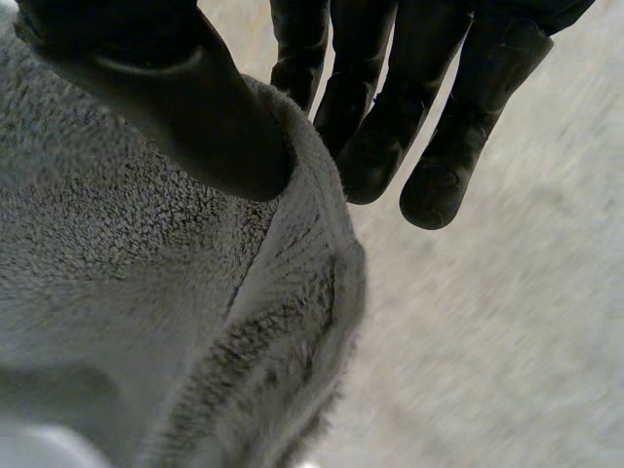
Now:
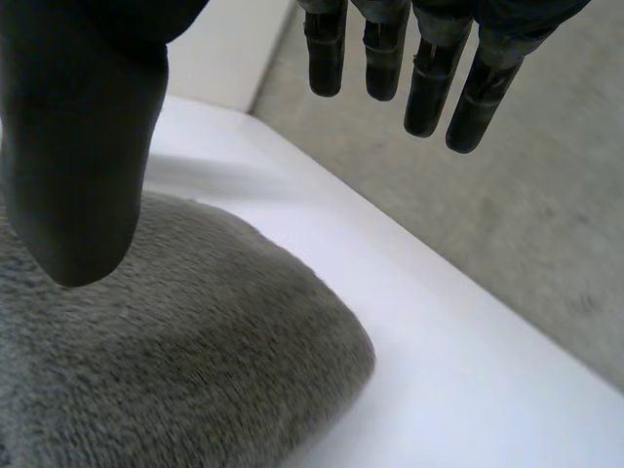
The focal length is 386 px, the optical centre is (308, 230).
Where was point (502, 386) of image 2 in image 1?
out of view
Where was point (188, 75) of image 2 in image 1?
out of view
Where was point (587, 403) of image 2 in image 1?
out of view
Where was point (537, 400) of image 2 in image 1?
out of view
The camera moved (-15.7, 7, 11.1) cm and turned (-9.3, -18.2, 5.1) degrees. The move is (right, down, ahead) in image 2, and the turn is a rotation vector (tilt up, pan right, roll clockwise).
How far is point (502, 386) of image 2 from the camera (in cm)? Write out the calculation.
Match in image 1: out of view, so can't triangulate
Estimated depth: about 41.8 cm
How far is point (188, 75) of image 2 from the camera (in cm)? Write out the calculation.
Match in image 1: out of view, so can't triangulate
Estimated depth: about 77.5 cm
